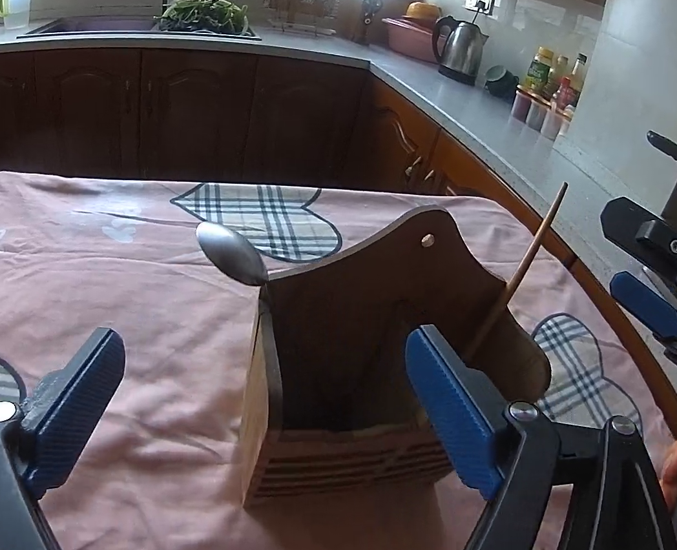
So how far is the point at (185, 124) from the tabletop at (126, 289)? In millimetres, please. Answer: Roughly 966 mm.
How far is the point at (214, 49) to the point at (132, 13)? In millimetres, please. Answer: That's roughly 616 mm.
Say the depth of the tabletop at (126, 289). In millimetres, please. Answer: That's 312 mm.
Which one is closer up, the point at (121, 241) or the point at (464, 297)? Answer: The point at (464, 297), I think.
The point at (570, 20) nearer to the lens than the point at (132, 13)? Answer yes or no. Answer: Yes
